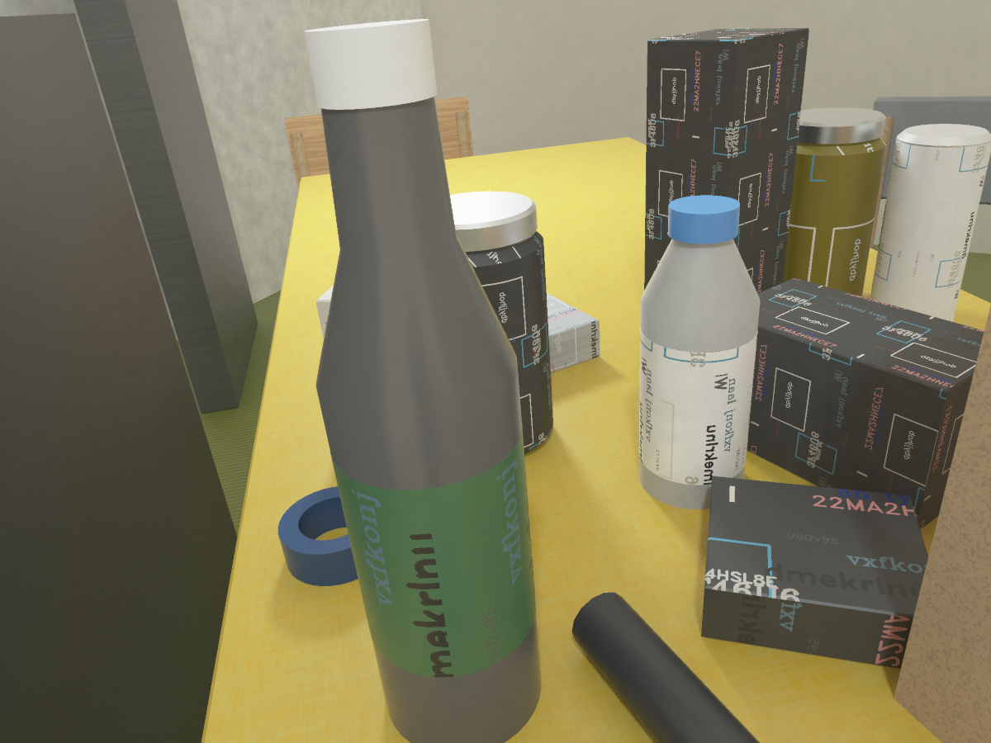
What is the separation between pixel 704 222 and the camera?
0.31m

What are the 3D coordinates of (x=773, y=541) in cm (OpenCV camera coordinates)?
(11.3, 6.9, 30.1)

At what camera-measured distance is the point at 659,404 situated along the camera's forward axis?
1.143ft

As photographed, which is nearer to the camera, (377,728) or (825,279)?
(377,728)

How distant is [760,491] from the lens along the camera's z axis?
33.0 cm

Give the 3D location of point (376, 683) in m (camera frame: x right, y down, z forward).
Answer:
(-0.047, 0.122, 0.288)

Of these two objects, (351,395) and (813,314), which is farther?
(813,314)

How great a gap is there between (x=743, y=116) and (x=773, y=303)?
5.11 inches

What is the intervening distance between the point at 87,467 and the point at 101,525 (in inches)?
2.65

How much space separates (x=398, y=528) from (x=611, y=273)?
489 millimetres

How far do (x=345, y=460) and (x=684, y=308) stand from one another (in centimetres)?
17.5

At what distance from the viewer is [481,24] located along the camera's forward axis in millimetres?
3503

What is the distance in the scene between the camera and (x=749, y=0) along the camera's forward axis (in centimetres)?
289.9

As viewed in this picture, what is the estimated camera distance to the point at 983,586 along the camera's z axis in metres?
0.22

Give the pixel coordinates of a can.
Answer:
(930,216)

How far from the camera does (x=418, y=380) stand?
0.19 meters

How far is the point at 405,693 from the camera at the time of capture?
25.0 cm

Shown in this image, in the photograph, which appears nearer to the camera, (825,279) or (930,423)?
(930,423)
